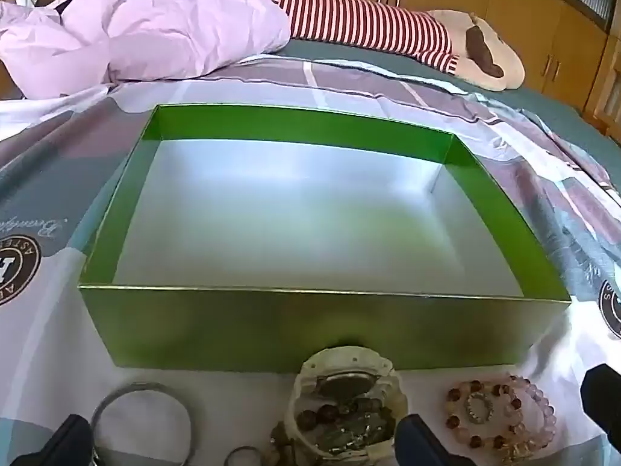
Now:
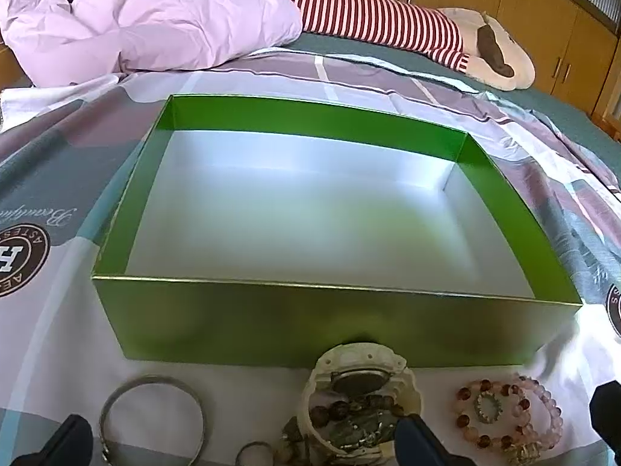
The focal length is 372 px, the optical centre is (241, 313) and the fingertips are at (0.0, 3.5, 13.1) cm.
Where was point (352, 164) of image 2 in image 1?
[342, 169]
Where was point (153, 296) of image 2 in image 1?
[141, 304]
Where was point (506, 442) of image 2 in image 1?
[498, 442]
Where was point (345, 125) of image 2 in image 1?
[333, 131]
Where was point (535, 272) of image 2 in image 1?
[524, 270]
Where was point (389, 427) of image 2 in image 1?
[377, 430]
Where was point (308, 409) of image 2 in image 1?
[294, 413]
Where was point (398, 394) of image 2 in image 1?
[386, 397]
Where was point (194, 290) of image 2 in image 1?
[182, 297]
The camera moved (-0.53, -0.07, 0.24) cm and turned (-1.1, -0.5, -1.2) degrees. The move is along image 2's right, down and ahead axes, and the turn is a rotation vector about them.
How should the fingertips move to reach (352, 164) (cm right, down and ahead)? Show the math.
Match in image 1: (342, 169)
Lens distortion: too large to triangulate
Depth by eye ≈ 31.0 cm
Right of the camera ≈ 10.1 cm
Down from the camera ≈ -13.6 cm
Offset = (right, down, depth) - fingertips = (10.1, -13.6, 31.0) - (0.0, 3.5, 13.1) = (10.1, -17.1, 17.9) cm
Would the fingertips close on that exact spot? no
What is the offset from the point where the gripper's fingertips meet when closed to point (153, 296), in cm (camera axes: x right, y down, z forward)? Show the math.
Match in image 1: (141, 304)
Lens distortion: too large to triangulate
Depth by eye ≈ 15.6 cm
Right of the camera = (x - centre x) · depth / focal length = (153 - 241) · 15.6 / 372 = -3.7 cm
Down from the camera = (y - centre y) · depth / focal length = (296 - 313) · 15.6 / 372 = -0.7 cm
Offset = (right, down, depth) - fingertips = (-3.7, -0.7, 15.6) - (0.0, 3.5, 13.1) = (-3.7, -4.2, 2.5) cm
Would the fingertips close on that exact spot? no
